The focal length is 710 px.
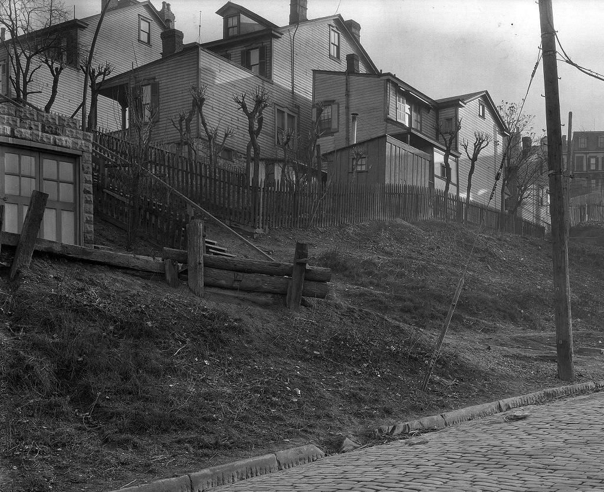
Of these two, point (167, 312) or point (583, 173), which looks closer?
point (167, 312)

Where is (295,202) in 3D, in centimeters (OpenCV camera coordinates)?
(-23, -151, 2439)

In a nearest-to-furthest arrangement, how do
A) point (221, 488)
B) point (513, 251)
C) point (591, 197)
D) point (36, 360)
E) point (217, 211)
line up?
point (221, 488)
point (36, 360)
point (217, 211)
point (513, 251)
point (591, 197)

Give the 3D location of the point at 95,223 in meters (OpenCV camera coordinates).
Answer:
(-5.34, -0.59, 18.38)

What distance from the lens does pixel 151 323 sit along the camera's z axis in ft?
31.8

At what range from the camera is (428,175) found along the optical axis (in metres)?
36.2

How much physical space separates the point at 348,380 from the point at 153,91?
91.6ft

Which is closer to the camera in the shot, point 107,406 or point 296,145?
point 107,406

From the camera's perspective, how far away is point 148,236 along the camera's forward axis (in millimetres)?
18016

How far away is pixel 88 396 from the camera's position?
26.1 ft

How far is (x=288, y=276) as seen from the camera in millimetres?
12305

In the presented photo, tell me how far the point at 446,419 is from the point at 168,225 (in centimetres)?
1036

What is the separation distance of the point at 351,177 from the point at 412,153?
11.8ft

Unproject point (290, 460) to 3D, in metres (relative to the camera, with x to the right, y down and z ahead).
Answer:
(-0.12, 2.33, 7.73)

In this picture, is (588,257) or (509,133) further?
(509,133)

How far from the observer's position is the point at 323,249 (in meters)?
22.5

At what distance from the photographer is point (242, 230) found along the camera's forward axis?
22.6m

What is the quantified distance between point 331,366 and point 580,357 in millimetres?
7309

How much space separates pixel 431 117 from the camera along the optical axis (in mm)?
41375

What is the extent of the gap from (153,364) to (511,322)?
12555mm

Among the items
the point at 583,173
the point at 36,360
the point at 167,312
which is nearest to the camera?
the point at 36,360

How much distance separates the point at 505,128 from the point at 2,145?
39.5 m

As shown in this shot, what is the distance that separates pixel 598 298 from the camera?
23234 millimetres
